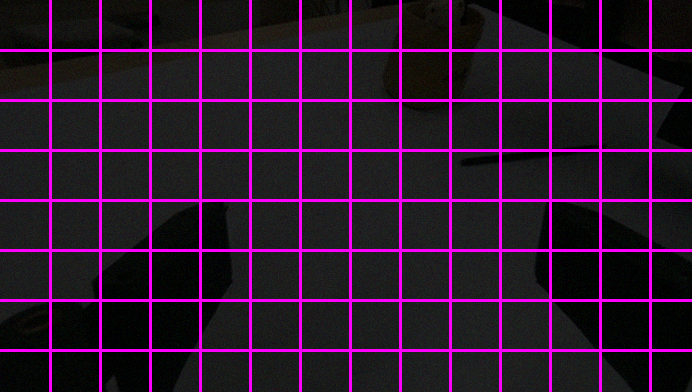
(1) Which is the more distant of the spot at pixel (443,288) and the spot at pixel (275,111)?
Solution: The spot at pixel (275,111)
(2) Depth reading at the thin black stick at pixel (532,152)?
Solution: 30.0 cm
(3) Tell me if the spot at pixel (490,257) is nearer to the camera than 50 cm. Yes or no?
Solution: Yes
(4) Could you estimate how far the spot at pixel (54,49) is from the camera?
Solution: 148.0 cm
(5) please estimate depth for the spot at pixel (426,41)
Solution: 30.0 cm
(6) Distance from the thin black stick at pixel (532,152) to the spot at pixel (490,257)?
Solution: 12.7 cm
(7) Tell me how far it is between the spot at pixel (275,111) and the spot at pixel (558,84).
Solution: 33.0 cm
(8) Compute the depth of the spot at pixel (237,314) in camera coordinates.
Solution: 18.3 cm
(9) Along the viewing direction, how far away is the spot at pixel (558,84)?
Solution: 41.1 cm
